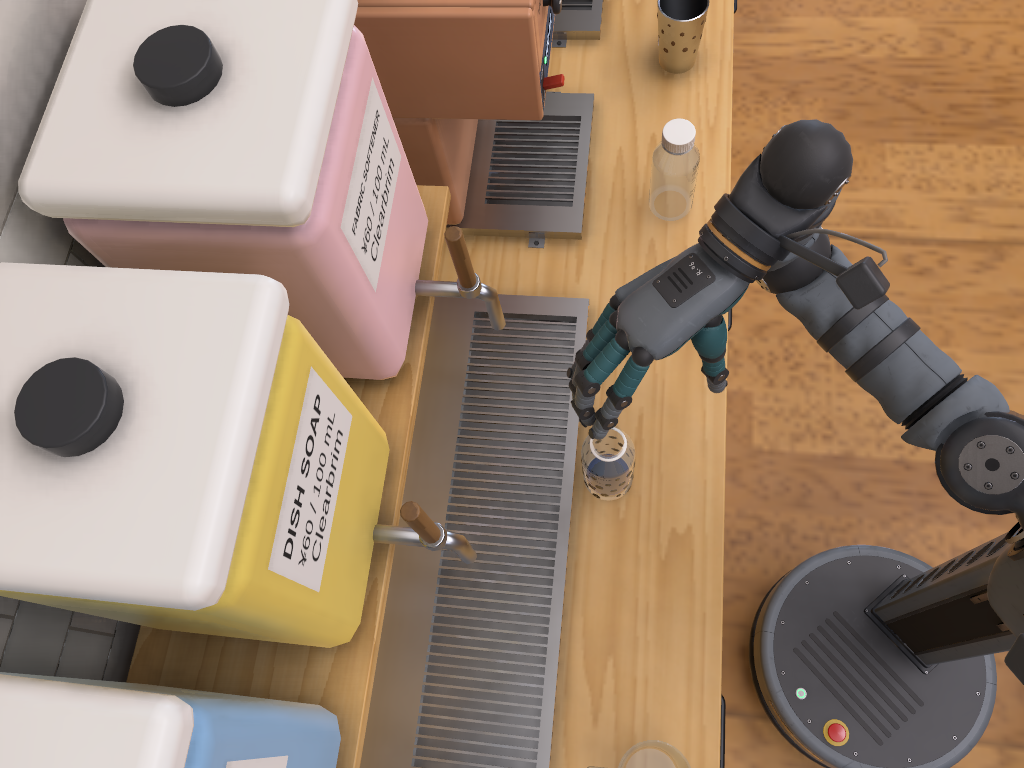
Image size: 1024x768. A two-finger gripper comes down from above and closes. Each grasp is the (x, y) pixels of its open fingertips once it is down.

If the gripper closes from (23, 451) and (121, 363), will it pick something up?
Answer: Yes

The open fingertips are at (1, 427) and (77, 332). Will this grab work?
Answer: No

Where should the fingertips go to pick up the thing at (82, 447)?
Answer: [[34, 464], [115, 357]]

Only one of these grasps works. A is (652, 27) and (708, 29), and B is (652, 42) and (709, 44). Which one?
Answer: A

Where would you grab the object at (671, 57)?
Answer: [[653, 29], [709, 30]]

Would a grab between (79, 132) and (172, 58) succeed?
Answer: No

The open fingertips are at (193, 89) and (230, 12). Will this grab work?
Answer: No

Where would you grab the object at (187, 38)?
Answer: [[134, 98], [229, 44]]

